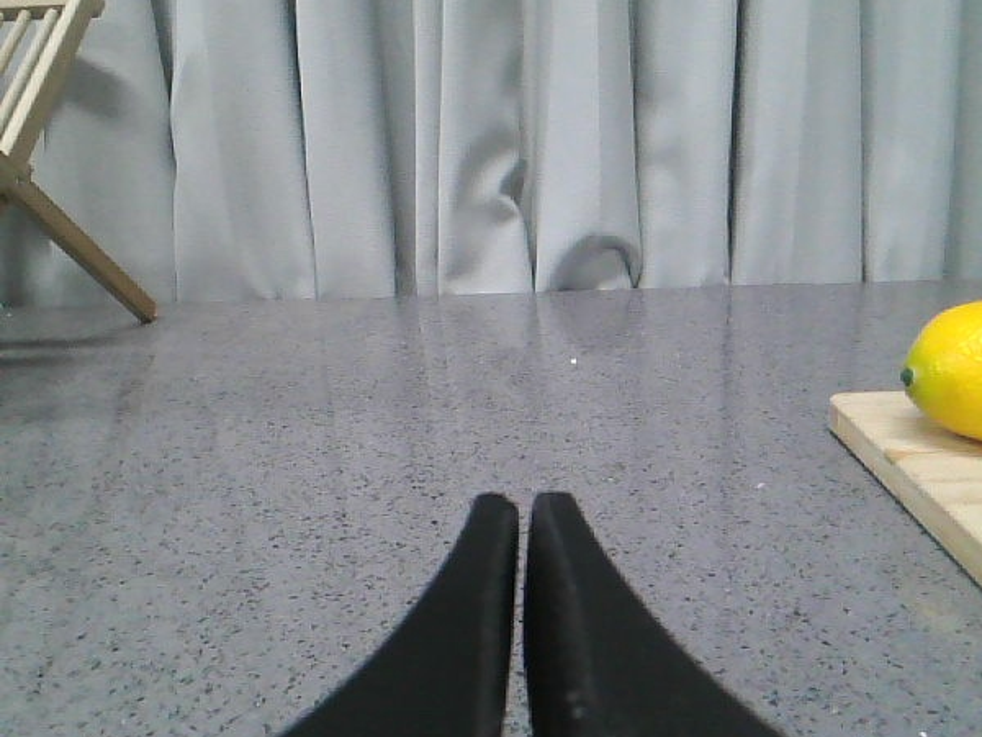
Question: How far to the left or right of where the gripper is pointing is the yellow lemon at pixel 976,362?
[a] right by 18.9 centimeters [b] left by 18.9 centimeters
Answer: a

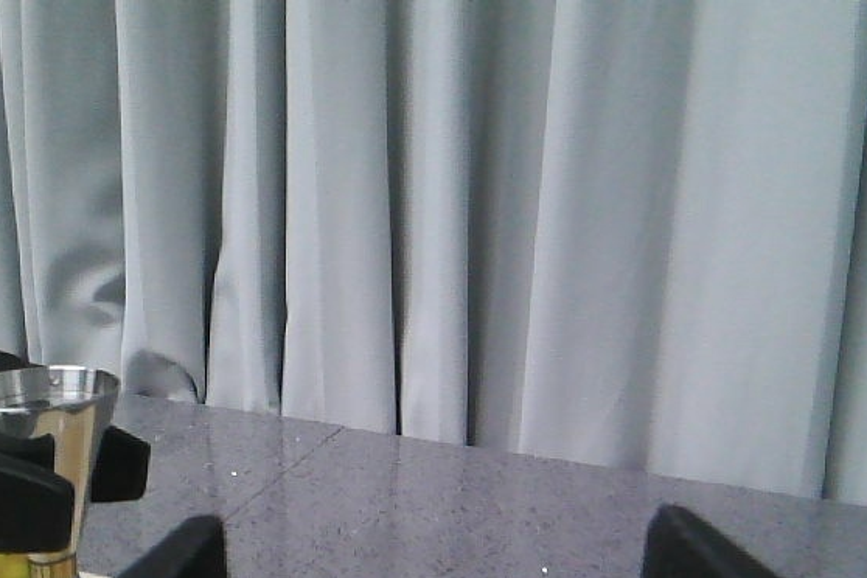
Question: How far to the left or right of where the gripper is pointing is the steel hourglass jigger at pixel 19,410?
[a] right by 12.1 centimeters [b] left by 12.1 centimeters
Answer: b

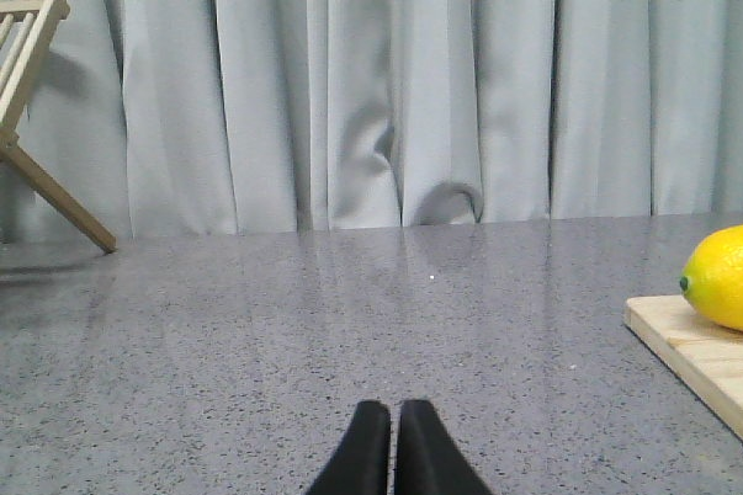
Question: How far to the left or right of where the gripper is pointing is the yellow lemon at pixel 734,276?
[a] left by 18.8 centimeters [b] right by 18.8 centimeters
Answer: b

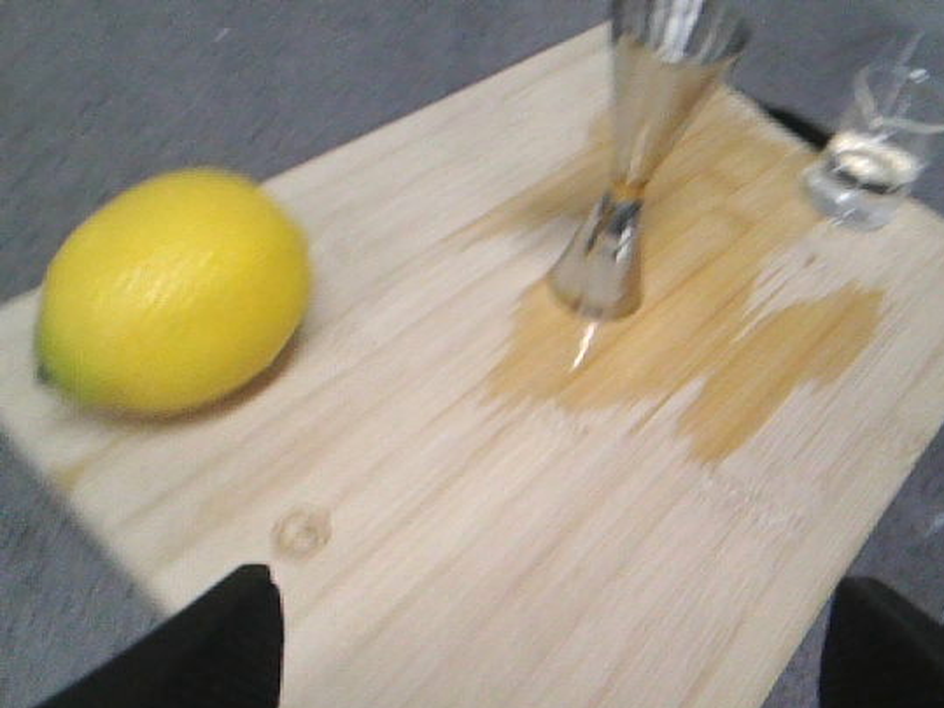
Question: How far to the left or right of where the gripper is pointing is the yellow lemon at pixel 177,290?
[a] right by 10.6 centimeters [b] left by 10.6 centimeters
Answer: b

